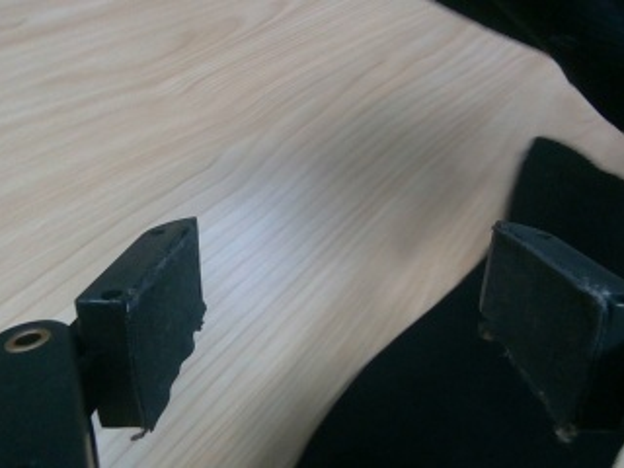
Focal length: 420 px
I'd like the distance from the camera to the spot at (322,137). Tell me briefly.
The spot at (322,137) lies at roughly 9.1 inches from the camera.
Along the viewing direction, how far away is the spot at (309,344)? Tell me briefly.
The distance between the lens and the spot at (309,344) is 6.1 inches.
Checking: how far is the black sock at (474,389) from my camera right now? Tell me briefly.
Along the camera's viewing axis, the black sock at (474,389) is 6.1 inches out.
In this picture, how far from the camera is the spot at (254,244)? Tell me briefly.
From the lens, the spot at (254,244) is about 7.0 inches away.
Estimate depth: the spot at (36,195). Tell me briefly.
The range from the camera to the spot at (36,195) is 6.7 inches.
At what distance from the camera does the spot at (418,61) appear? Tell me briefly.
The spot at (418,61) appears at a camera distance of 12.2 inches.
Does the camera see the spot at (275,311) at a greater distance than the spot at (359,110)? Answer yes or no.
No
